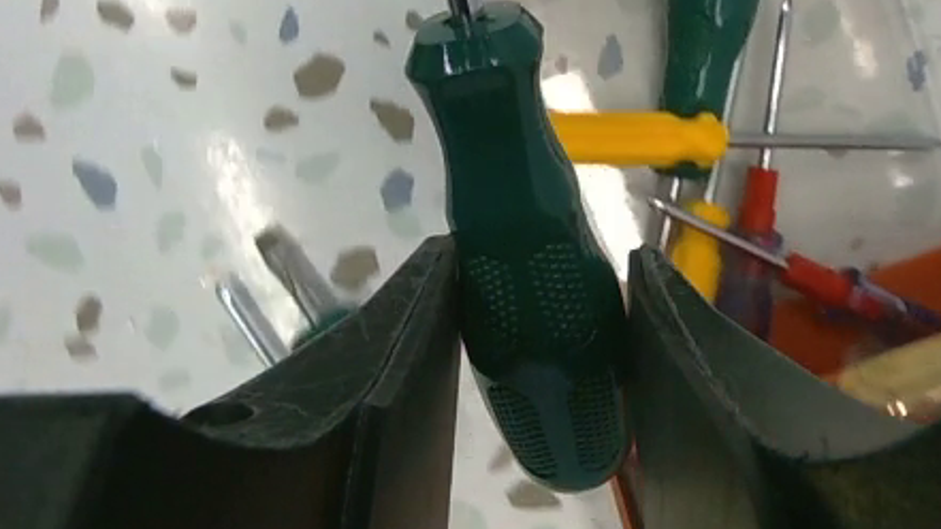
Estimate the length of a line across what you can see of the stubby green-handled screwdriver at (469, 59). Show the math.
True size ~ 1.9 cm
Endpoints: (406, 73), (540, 45)
Size in pixels = sqrt((540 - 406)**2 + (73 - 45)**2) = 137 px
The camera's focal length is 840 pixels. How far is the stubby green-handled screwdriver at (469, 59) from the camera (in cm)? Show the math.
Depth = focal length * true size / size in pixels = 840 * 1.9 / 137 = 11.6 cm
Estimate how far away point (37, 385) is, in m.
0.30
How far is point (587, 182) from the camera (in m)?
0.31
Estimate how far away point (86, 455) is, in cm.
3.2
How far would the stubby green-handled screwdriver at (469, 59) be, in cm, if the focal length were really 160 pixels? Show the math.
Depth = focal length * true size / size in pixels = 160 * 1.9 / 137 = 2.2 cm
